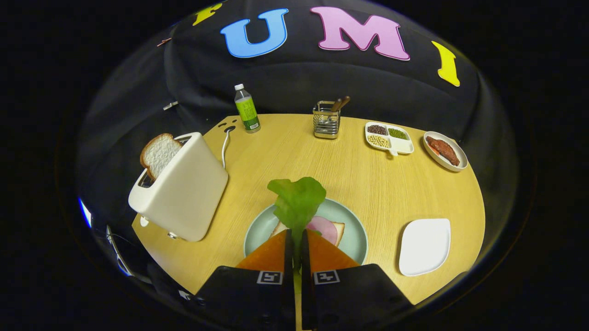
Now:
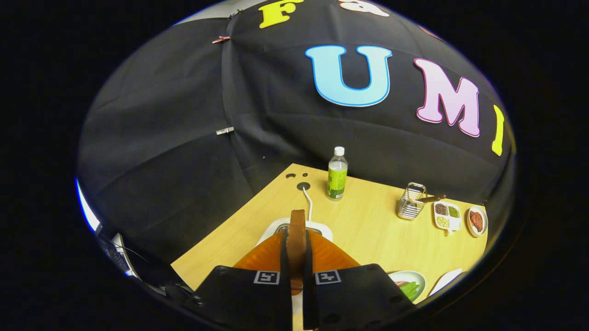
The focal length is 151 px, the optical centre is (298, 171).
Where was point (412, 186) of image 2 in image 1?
[323, 105]
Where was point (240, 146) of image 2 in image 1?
[185, 115]
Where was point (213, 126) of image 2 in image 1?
[161, 104]
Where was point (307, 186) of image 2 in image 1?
[232, 128]
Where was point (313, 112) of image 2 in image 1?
[231, 70]
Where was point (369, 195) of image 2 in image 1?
[288, 125]
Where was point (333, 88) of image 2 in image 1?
[241, 48]
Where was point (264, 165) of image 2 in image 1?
[209, 127]
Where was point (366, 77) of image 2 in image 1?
[266, 32]
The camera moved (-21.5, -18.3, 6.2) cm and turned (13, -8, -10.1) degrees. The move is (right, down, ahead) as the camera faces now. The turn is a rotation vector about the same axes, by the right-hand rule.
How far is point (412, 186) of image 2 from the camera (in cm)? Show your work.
Match in image 1: (323, 105)
Lens distortion: too large to triangulate
Depth by eye ~ 42.8 cm
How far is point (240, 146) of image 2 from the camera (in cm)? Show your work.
Match in image 1: (185, 115)
Lens distortion: too large to triangulate
Depth by eye ~ 83.2 cm
